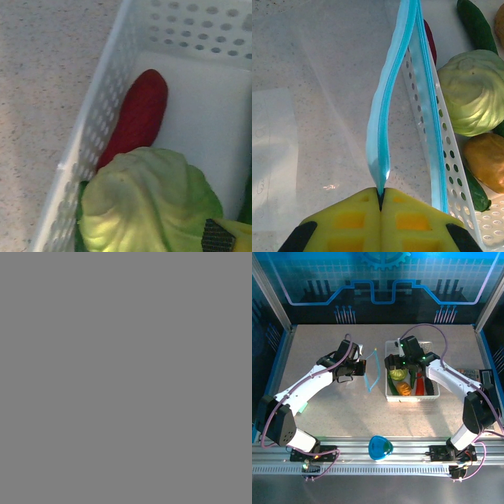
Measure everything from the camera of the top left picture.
With the gripper as reference, the cabbage near <145, 217> sits to the right.
The cabbage near <145, 217> lies at roughly 0.147 m from the camera.
